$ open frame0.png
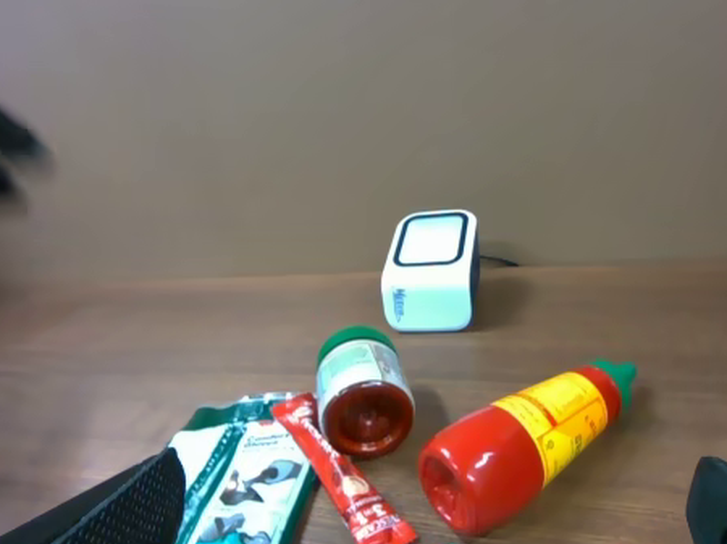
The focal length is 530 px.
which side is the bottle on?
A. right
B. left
A
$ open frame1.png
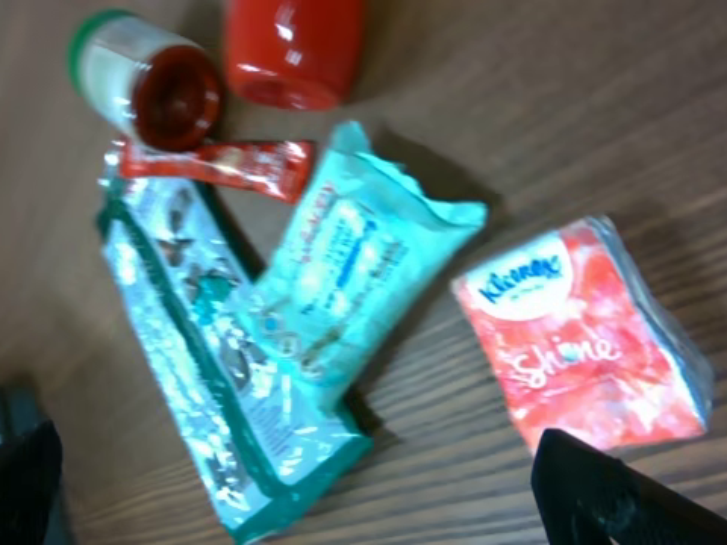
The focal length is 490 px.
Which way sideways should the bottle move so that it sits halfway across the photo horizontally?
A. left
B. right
B
